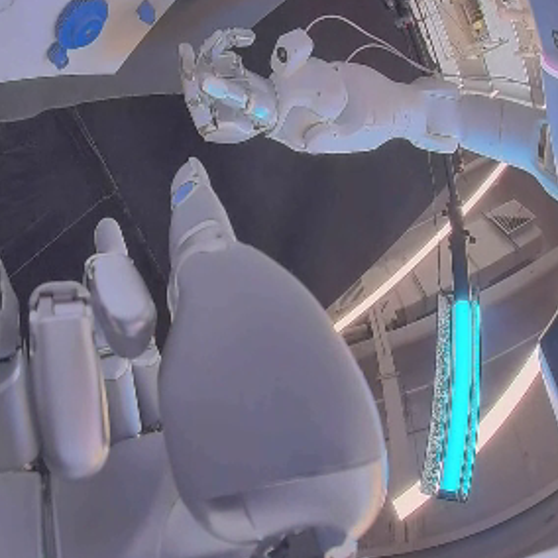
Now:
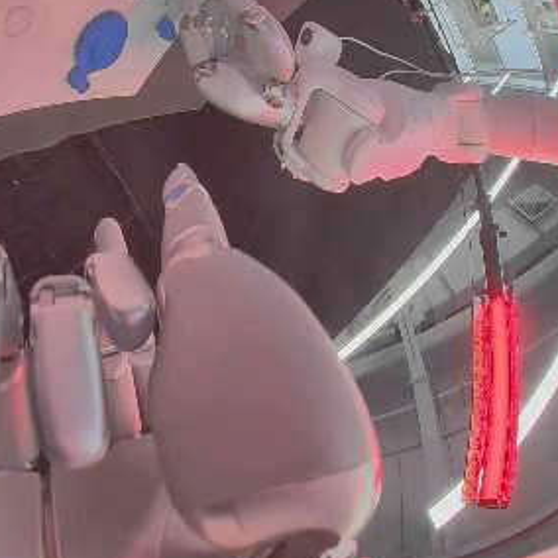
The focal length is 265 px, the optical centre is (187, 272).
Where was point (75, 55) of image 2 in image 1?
[56, 33]
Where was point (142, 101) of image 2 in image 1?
[121, 80]
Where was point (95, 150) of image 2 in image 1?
[75, 125]
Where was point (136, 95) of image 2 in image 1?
[115, 74]
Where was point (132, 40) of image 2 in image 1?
[112, 21]
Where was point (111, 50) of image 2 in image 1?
[90, 29]
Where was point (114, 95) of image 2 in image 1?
[94, 72]
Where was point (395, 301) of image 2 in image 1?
[368, 298]
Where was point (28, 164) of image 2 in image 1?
[8, 135]
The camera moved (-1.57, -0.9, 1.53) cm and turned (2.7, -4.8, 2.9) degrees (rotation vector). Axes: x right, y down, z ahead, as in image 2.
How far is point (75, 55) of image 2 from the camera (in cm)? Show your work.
In image 1: (56, 33)
Lens distortion: too large to triangulate
Depth by eye ≈ 21.6 cm
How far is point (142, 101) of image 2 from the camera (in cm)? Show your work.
In image 1: (121, 80)
Lens distortion: too large to triangulate
Depth by eye ≈ 44.6 cm
